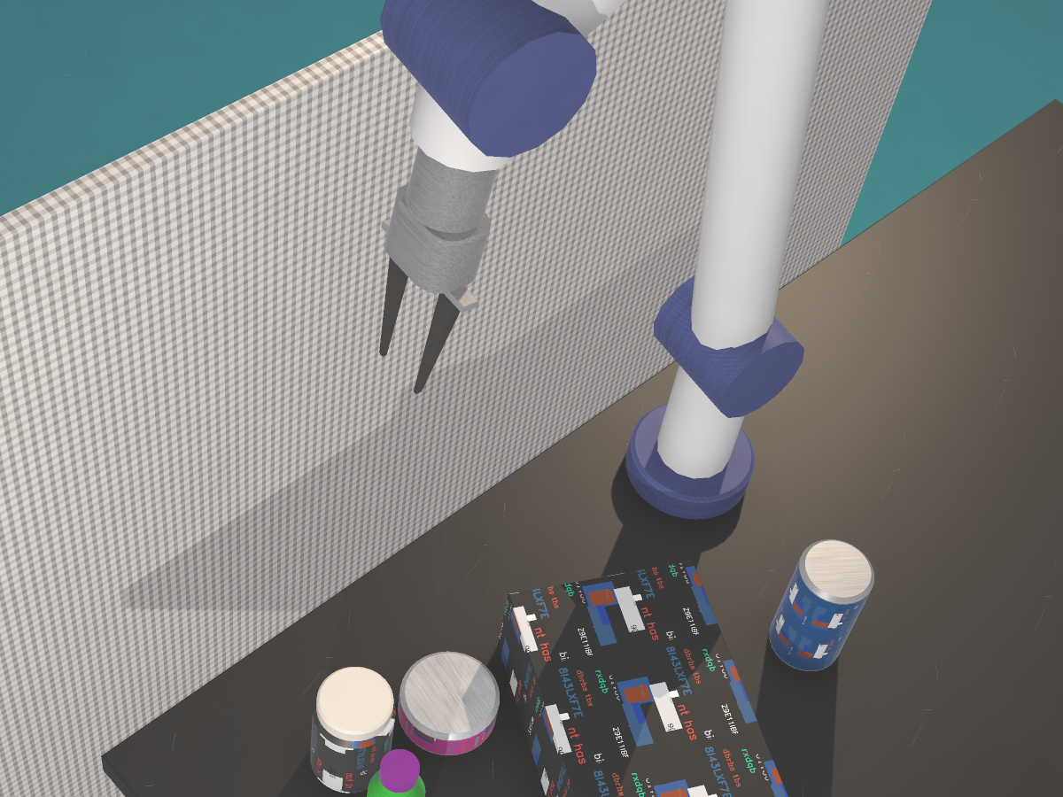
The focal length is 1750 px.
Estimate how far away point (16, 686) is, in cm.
169.4
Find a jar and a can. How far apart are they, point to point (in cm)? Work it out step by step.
Jar: pixel (351, 728), depth: about 136.8 cm
Can: pixel (448, 703), depth: about 147.0 cm
Gap in the image plane: about 7.1 cm
Depth gap = 147.0 - 136.8 = 10.2 cm
Total distance = sqrt(gap in the image plane^2 + depth gap^2) = sqrt(7.1^2 + 10.2^2) = 12.4 cm
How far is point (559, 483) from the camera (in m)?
1.673
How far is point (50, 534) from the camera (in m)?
1.565
